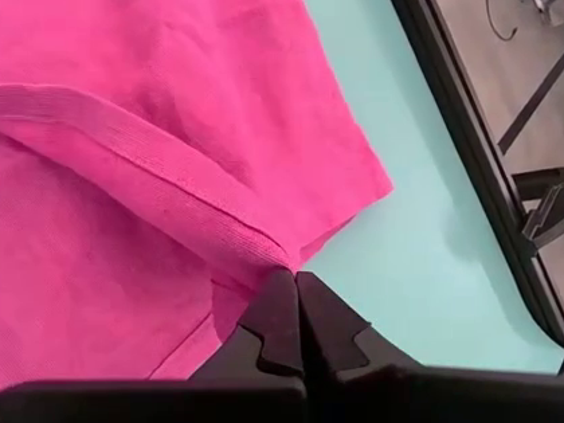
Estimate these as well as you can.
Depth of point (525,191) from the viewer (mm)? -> 371
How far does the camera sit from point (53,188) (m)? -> 0.153
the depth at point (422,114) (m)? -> 0.297
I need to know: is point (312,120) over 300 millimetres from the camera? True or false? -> false
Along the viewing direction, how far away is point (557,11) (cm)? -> 234.3
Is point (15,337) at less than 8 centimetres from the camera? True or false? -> false
